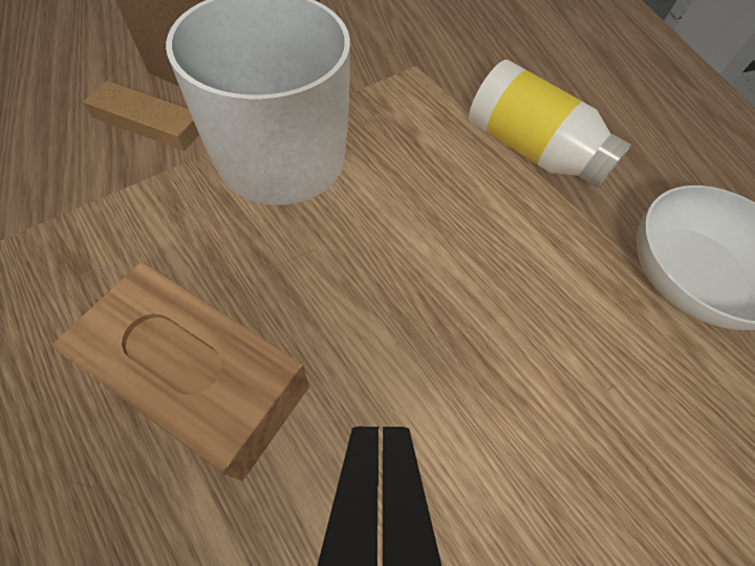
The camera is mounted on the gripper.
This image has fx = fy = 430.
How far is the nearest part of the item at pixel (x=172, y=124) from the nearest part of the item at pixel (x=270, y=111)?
Approximately 1.5 cm
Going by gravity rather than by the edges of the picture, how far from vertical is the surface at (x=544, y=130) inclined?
Approximately 31 deg
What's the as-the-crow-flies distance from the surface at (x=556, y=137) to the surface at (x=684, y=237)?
Approximately 9.9 cm
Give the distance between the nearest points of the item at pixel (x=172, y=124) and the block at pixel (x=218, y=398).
Approximately 10.6 cm
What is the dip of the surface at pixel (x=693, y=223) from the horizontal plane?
Approximately 36 deg
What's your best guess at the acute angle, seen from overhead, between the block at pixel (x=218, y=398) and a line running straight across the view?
Approximately 32 deg
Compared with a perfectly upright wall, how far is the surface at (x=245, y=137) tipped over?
Approximately 1 deg
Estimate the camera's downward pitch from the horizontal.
Approximately 61 deg
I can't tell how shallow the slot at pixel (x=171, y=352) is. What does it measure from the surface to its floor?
Approximately 0.4 cm
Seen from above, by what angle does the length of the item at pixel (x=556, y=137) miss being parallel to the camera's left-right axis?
Approximately 42 deg
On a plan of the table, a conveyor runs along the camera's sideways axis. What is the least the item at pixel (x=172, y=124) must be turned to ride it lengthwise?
Approximately 22 deg
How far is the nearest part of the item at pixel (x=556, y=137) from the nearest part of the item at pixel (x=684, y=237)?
Approximately 3.0 cm
